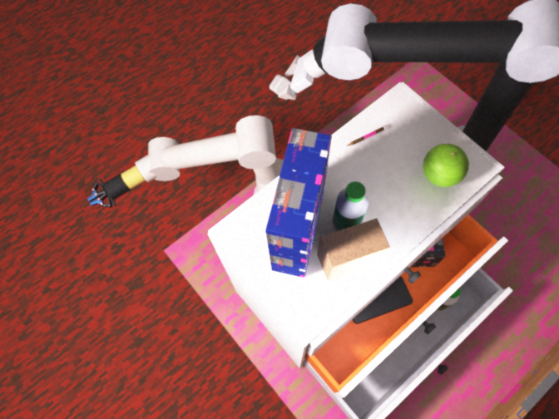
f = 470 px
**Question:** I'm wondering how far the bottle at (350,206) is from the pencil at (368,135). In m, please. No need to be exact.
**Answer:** about 0.2 m

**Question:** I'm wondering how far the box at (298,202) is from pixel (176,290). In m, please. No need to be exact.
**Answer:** about 1.7 m

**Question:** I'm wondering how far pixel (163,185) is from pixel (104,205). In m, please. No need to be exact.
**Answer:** about 1.2 m

